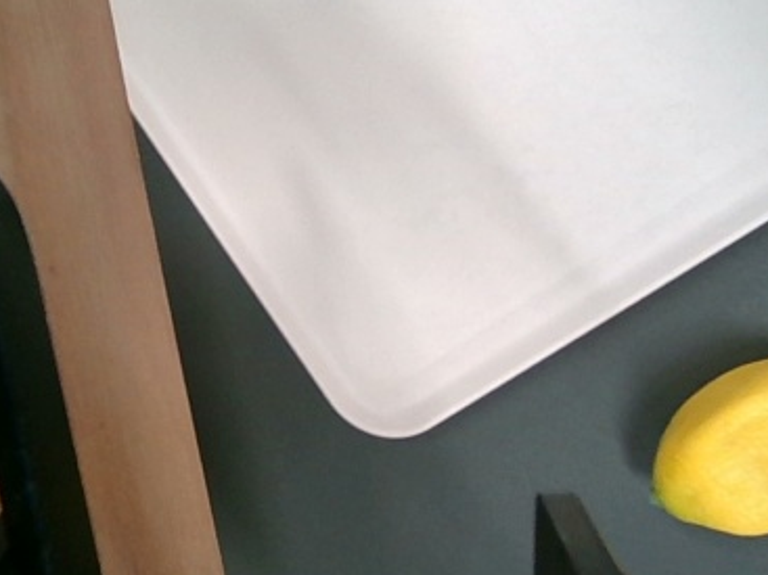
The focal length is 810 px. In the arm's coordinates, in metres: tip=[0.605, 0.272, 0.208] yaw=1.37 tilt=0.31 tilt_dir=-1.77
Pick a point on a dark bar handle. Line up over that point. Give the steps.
Dark bar handle: at (17, 354)
Going straight down, the gripper lands at: (475, 284)
Offset right in the image ≈ -0.025 m
Offset up in the image ≈ 0.040 m (as if seen from straight overhead; perspective puts the point's pixel below the landing spot)
Image right, in the arm's axes = (cos(yaw), sin(yaw)) = (cos(1.37), sin(1.37)) = (0.199, 0.980)
Image up, in the arm's axes = (-sin(yaw), cos(yaw)) = (-0.980, 0.199)
Move = offset right · image right + offset up · image up = -0.025 · (0.199, 0.980) + 0.040 · (-0.980, 0.199) = (-0.044, -0.017) m
Target = tip + move = (0.605, 0.272) + (-0.044, -0.017) = (0.561, 0.255) m
Distance to move = √((-0.044)² + (-0.017)²) = 0.047 m
Already lined up (within 0.02 m)? 0.047 ≥ 0.02, so no
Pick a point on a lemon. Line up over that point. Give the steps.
Lemon: at (762, 446)
Going straight down, the gripper lands at: (475, 284)
Offset right in the image ≈ 0.115 m
Offset up in the image ≈ -0.050 m
Image right, in the arm's axes = (cos(yaw), sin(yaw)) = (cos(1.37), sin(1.37)) = (0.199, 0.980)
Image up, in the arm's axes = (-sin(yaw), cos(yaw)) = (-0.980, 0.199)
Move = offset right · image right + offset up · image up = 0.115 · (0.199, 0.980) + (-0.050) · (-0.980, 0.199) = (0.072, 0.103) m
Target = tip + move = (0.605, 0.272) + (0.072, 0.103) = (0.677, 0.375) m
Distance to move = √(0.072² + 0.103²) = 0.126 m
Already lined up (within 0.02 m)? 0.126 ≥ 0.02, so no
